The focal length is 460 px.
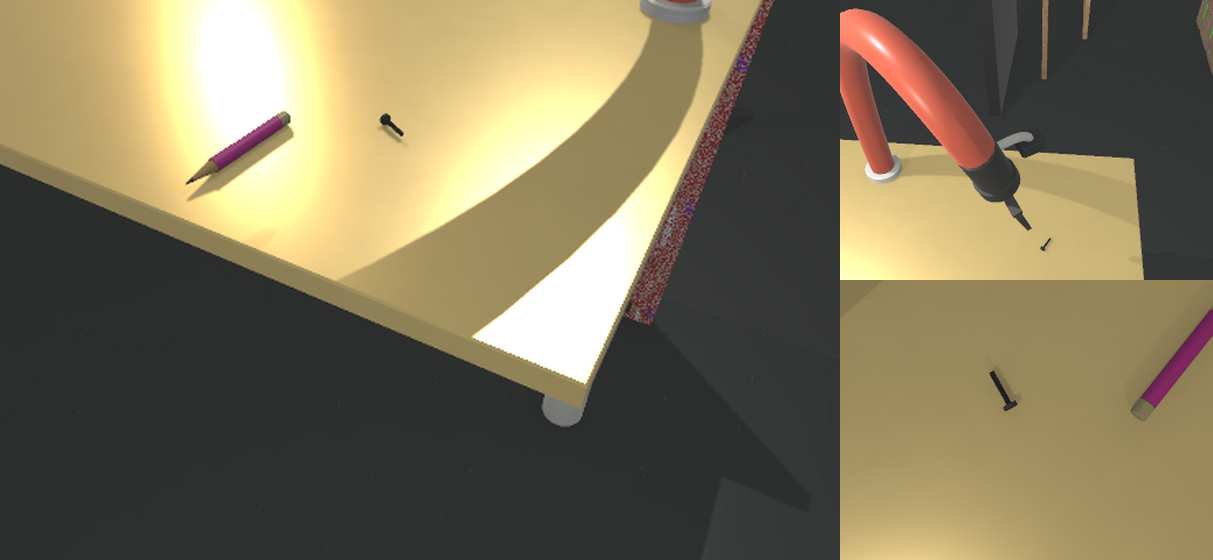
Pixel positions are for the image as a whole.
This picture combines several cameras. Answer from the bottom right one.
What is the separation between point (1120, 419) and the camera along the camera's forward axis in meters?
0.381

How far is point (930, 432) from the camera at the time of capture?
1.258ft

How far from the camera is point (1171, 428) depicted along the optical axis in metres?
0.380

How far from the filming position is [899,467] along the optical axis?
382 mm

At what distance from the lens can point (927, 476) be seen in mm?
381

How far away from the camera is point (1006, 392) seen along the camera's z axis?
385mm

